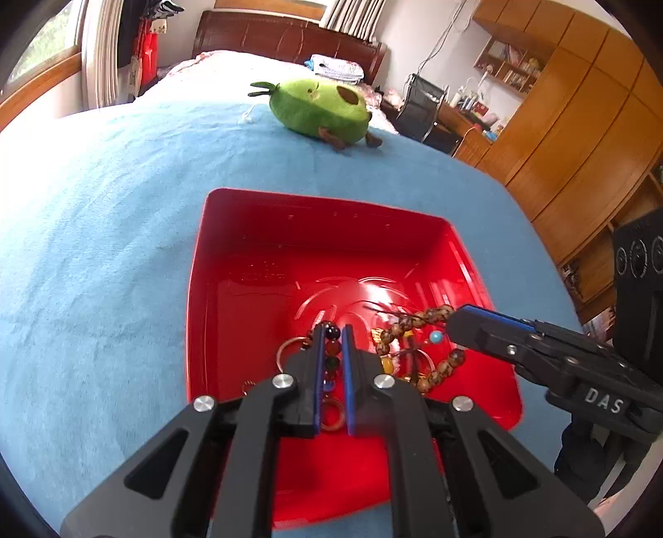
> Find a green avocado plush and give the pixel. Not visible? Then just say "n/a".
(318, 109)
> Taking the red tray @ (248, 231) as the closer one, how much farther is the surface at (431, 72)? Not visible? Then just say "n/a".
183.4 cm
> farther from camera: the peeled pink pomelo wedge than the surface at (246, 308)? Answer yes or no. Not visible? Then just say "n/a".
n/a
